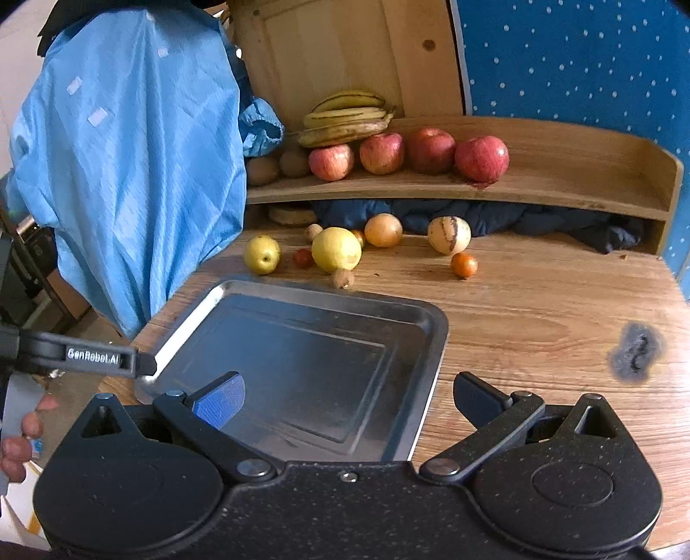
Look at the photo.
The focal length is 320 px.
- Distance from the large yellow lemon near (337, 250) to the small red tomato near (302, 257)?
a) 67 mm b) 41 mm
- a) 67 mm
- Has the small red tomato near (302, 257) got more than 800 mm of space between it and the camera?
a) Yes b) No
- b) No
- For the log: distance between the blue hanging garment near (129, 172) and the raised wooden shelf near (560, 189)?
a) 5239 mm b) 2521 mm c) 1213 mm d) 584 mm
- d) 584 mm
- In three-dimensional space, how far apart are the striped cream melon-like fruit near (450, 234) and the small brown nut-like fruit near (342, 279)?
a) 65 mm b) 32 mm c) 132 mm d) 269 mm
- c) 132 mm
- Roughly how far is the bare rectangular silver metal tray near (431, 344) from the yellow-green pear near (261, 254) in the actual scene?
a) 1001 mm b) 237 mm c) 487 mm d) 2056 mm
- b) 237 mm
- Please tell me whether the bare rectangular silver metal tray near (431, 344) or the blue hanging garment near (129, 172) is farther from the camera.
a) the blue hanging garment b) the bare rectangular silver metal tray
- a) the blue hanging garment
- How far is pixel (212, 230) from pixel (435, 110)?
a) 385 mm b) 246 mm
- a) 385 mm
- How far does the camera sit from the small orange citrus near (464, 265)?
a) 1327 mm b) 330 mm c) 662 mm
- b) 330 mm
